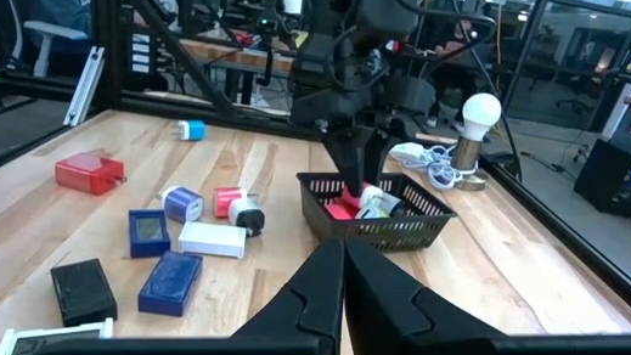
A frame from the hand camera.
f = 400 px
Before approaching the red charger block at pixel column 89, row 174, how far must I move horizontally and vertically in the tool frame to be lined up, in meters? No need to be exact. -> Go 0.26m left and 0.08m down.
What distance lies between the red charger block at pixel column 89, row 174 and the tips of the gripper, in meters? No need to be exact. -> My estimate: 0.42m.
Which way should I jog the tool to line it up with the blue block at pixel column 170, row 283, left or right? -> Left!
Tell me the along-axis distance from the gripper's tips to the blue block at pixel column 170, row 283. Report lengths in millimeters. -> Roughly 173mm.
